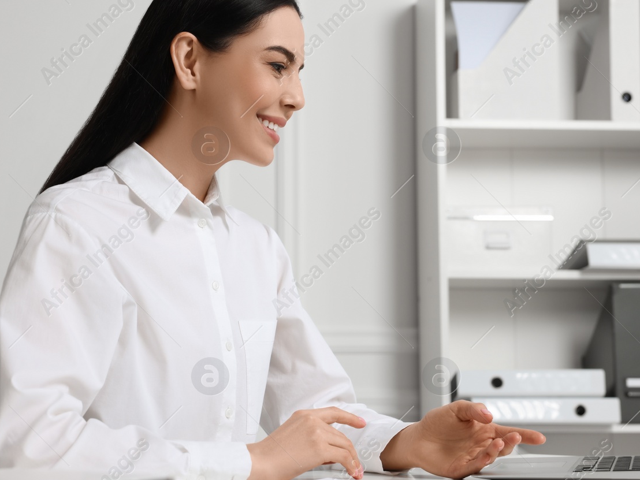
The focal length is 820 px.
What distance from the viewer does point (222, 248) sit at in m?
1.38

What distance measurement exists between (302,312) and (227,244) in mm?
175

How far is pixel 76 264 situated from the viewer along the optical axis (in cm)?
104

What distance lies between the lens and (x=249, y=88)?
1.33 m

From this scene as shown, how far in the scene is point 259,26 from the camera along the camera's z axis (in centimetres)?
134

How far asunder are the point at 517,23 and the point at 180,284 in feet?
4.98

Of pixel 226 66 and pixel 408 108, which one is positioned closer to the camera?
pixel 226 66

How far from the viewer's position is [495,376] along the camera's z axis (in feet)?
6.91

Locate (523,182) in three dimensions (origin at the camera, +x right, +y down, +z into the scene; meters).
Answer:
(0.63, -0.18, 2.54)

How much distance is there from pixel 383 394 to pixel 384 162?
70 cm

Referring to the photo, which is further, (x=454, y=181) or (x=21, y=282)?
(x=454, y=181)

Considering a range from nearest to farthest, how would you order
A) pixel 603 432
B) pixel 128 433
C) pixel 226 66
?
pixel 128 433 < pixel 226 66 < pixel 603 432

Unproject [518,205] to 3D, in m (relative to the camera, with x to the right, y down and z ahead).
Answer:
(0.61, -0.10, 2.52)

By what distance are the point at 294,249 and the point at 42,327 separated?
1522 mm

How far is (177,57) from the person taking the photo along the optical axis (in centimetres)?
135

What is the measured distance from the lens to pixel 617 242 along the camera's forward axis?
220 centimetres

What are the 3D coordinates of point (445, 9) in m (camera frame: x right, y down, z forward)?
(0.38, -0.70, 2.52)

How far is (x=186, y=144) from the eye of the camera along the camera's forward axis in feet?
4.49

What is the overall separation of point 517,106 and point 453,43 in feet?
1.05

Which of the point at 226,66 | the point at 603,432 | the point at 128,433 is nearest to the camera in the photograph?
the point at 128,433

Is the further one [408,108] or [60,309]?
[408,108]

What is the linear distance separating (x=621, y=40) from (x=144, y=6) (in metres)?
1.38

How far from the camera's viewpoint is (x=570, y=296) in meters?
2.50
